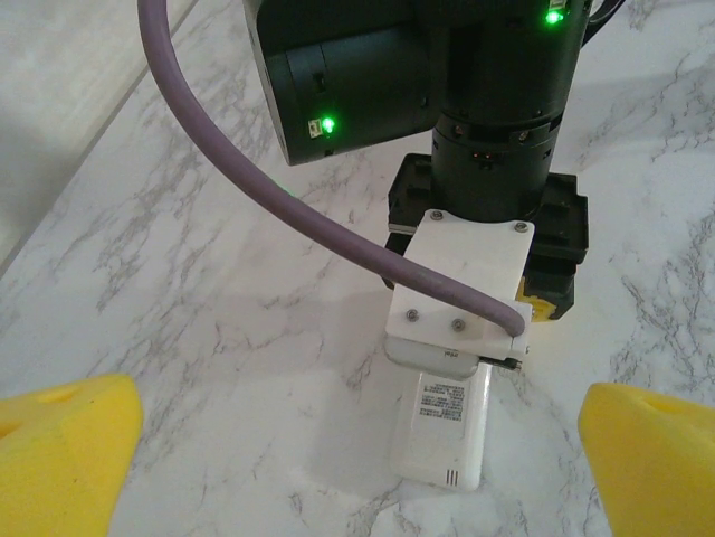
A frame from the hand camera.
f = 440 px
Say the depth of pixel (632,349). Use cm. Tell me briefly.
Answer: Somewhere near 27.2cm.
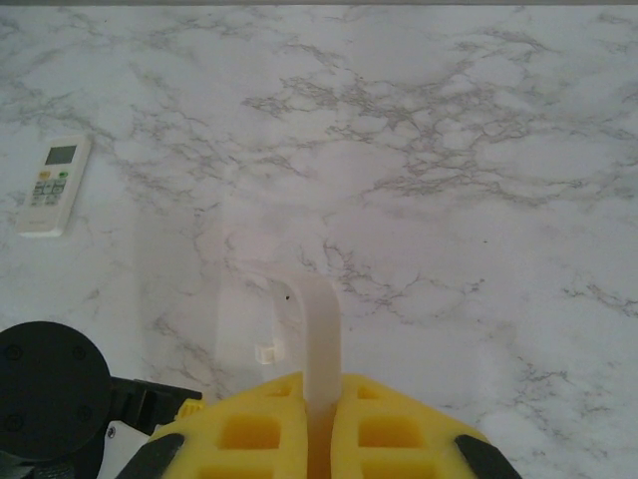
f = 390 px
Say the depth of pixel (358,292). Use cm. Tell me briefly.
Answer: Somewhere near 35.6cm.
